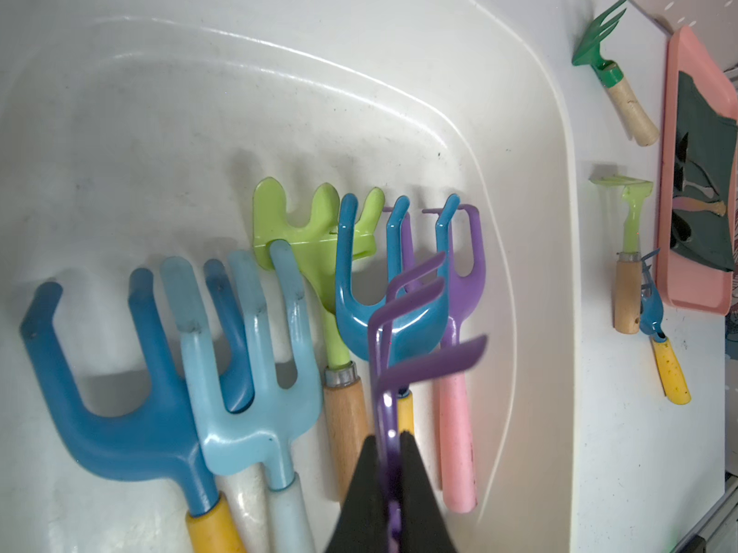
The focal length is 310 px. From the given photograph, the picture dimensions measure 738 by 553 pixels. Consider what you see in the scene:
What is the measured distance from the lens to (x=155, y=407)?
14.0 centimetres

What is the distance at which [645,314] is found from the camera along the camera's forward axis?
0.37 metres

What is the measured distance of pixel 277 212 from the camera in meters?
0.16

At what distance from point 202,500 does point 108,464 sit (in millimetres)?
41

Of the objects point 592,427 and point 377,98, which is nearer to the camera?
point 377,98

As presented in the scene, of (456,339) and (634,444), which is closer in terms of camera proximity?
(456,339)

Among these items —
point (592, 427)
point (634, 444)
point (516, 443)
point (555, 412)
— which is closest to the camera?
point (555, 412)

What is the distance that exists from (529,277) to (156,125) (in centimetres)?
22.4

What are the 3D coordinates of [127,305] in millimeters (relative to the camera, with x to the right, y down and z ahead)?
(-110, 12, 151)

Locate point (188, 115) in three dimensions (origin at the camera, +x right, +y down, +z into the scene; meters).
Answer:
(-0.088, -0.075, 0.159)

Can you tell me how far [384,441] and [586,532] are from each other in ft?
1.33

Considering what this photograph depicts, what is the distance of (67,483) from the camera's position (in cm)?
14.4

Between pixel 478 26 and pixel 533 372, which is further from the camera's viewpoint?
pixel 533 372

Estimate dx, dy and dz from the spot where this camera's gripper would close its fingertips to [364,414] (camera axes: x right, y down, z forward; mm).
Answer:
(-9, 27, 87)

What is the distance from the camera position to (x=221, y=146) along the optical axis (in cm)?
16.5

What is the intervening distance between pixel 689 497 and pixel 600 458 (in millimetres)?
294

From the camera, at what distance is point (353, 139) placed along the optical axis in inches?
7.75

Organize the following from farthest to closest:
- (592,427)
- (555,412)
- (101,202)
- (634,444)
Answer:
(634,444), (592,427), (555,412), (101,202)

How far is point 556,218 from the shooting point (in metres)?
0.18

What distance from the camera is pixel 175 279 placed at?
0.455 ft

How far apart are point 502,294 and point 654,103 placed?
1.360 ft

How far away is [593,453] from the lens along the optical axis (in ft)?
1.09

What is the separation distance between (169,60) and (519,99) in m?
0.19

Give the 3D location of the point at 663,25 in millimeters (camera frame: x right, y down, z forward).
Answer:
(459, -367, 444)

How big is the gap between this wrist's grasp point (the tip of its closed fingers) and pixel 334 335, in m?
0.09

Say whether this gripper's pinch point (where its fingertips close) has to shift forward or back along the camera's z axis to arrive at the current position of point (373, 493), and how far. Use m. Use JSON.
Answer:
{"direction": "back", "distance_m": 0.025}

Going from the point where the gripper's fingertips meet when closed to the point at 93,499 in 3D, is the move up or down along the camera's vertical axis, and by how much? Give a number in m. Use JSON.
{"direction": "down", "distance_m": 0.044}
